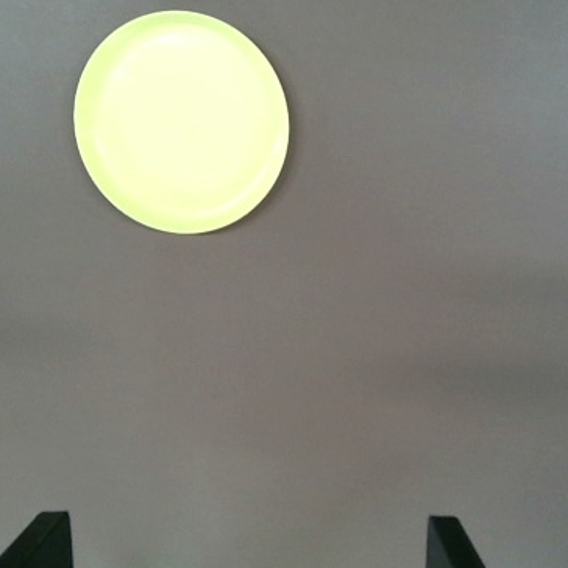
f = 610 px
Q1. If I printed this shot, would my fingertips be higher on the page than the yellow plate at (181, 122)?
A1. No.

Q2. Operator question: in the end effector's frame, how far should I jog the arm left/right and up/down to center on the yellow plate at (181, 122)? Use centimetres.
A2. Move 9 centimetres to the left and 18 centimetres up.

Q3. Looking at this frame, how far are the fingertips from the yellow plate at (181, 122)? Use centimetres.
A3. I estimate 45 centimetres.

